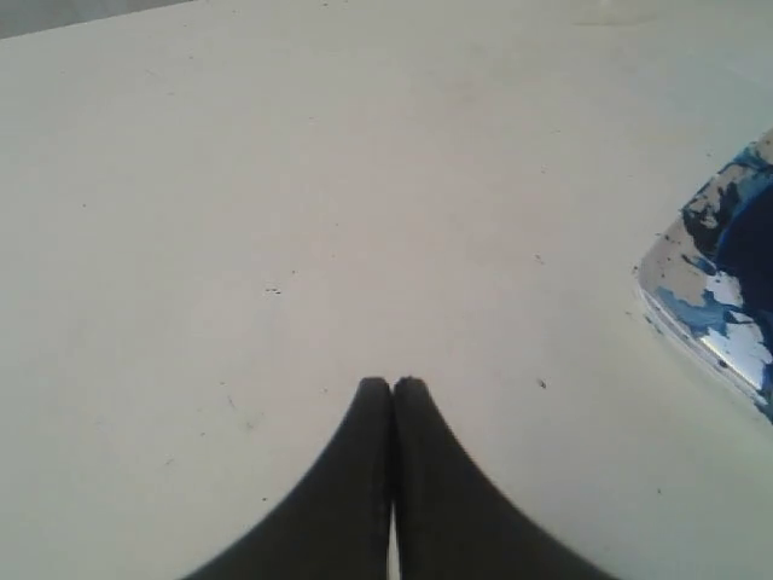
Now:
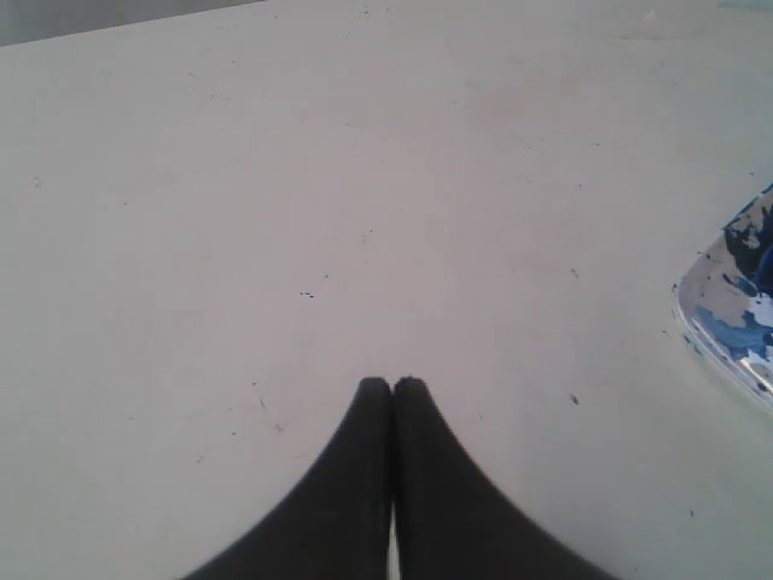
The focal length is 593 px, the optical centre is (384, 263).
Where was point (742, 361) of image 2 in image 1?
[702, 340]
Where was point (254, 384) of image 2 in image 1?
[222, 385]
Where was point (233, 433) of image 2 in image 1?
[203, 435]
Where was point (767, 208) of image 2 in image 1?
[723, 188]
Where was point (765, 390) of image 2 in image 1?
[725, 367]
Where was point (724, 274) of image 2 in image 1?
[683, 255]
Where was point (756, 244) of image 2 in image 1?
[714, 224]
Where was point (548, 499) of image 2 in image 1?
[520, 484]
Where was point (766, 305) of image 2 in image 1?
[725, 283]
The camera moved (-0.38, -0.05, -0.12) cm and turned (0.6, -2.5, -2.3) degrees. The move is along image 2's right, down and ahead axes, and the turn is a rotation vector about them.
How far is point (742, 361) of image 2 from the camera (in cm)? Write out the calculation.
In image 1: (702, 340)
Lens distortion: small
Without the rotation = (702, 340) rotated by (-0.6, 2.5, 2.3) degrees = (733, 362)
Shift in x = 733 − 742 = -9 px, too small to triangulate
Depth by eye ≈ 24.9 cm
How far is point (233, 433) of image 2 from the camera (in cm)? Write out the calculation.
In image 1: (203, 435)
Lens distortion: small
Without the rotation = (203, 435) rotated by (-0.6, 2.5, 2.3) degrees = (224, 433)
Shift in x = 224 − 233 = -9 px, too small to triangulate
Depth by eye ≈ 26.6 cm
